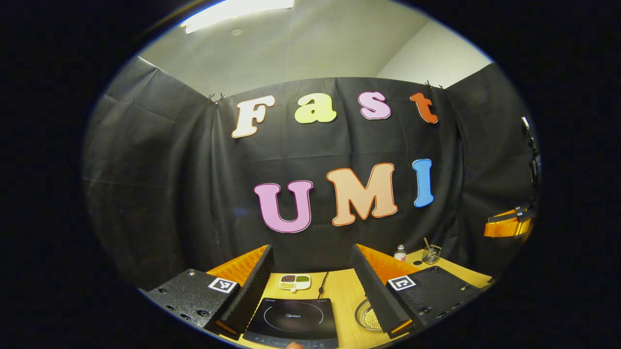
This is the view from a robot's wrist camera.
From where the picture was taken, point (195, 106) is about 26.0 in away.
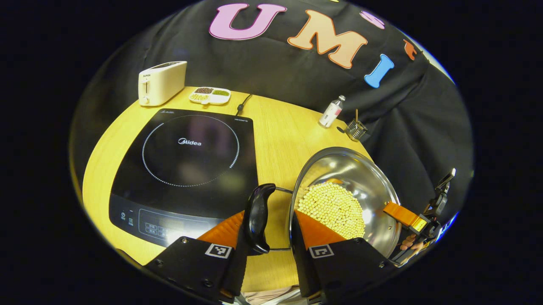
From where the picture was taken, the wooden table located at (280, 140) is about 16.1 in away.
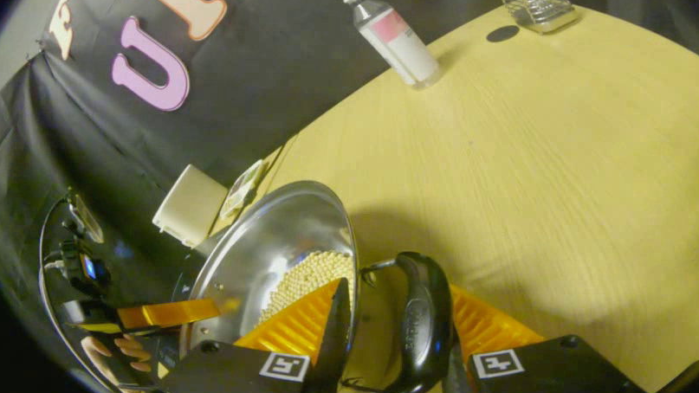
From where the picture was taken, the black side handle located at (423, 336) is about 3.2 in away.
